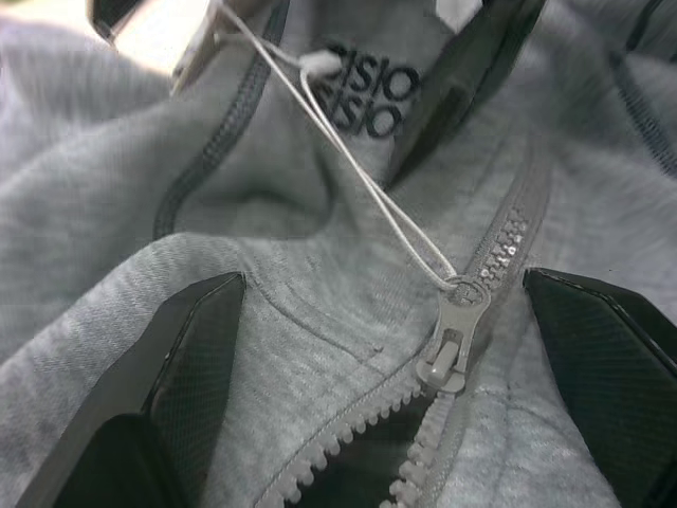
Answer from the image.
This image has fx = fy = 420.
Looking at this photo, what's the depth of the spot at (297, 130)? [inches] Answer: about 4.4 in
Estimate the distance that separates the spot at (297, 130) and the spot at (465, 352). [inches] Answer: about 2.8 in
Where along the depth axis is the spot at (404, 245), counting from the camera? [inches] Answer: about 4.1 in
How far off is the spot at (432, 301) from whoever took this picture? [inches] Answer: about 3.8 in
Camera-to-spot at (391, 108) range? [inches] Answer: about 4.6 in
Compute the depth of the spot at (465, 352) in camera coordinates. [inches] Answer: about 3.4 in
